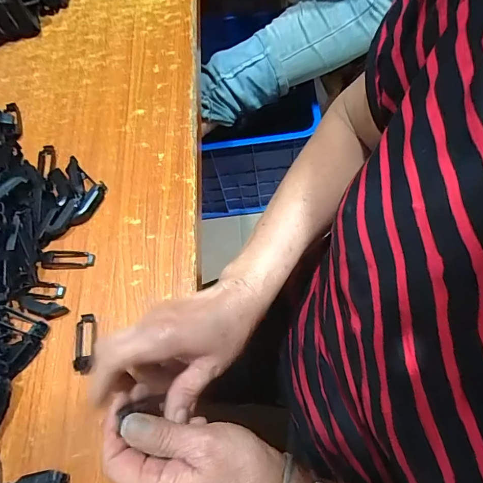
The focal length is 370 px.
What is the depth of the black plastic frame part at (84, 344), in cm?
36.5
